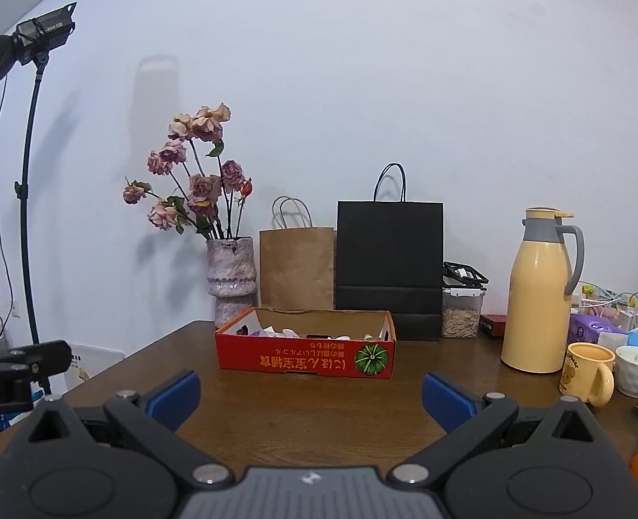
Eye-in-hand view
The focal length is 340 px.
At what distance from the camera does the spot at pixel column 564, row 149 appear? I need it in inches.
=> 31.3 in.
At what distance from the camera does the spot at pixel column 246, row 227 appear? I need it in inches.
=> 38.1 in.
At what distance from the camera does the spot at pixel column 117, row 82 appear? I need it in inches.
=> 39.4 in.
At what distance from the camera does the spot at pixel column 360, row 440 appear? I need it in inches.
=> 15.2 in.
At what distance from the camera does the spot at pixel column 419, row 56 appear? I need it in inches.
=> 33.2 in.
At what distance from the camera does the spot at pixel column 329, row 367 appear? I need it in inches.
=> 23.1 in.
